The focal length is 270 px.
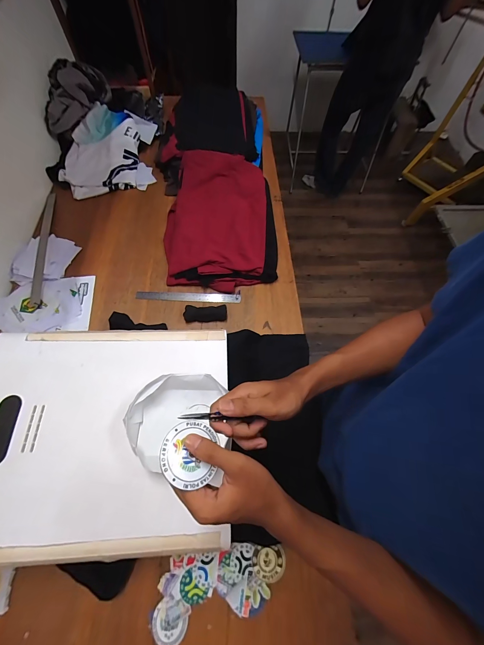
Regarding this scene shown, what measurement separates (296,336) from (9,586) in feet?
2.741

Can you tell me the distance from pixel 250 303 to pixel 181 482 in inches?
23.74

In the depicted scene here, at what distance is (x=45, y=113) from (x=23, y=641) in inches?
59.97

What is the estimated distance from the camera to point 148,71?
1252 millimetres

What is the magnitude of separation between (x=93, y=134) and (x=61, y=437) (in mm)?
1148

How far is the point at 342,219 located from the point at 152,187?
5.306 ft

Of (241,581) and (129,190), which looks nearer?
(241,581)

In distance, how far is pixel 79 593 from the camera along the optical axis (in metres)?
0.554

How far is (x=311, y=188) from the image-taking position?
218.5 cm

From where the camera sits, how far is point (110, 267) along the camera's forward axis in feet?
2.928

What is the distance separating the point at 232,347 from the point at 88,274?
21.08 inches

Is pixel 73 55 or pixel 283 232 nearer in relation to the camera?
pixel 283 232

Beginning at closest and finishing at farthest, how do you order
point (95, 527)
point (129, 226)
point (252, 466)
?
point (252, 466) < point (95, 527) < point (129, 226)

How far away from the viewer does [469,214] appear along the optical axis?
1820 millimetres

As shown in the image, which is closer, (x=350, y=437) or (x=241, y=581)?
(x=350, y=437)

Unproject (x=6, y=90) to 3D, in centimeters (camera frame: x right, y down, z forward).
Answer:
(-81.1, -80.0, 89.2)

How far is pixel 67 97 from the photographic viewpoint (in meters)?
0.986

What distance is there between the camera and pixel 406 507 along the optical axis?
31.6 cm

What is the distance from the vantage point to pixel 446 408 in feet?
0.950

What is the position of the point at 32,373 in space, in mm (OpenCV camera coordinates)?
(-429, 103, 541)

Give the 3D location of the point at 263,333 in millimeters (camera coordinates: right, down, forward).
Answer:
(65, 30, 793)

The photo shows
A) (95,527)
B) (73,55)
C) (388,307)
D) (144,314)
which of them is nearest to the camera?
(95,527)

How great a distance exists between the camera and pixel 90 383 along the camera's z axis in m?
0.538
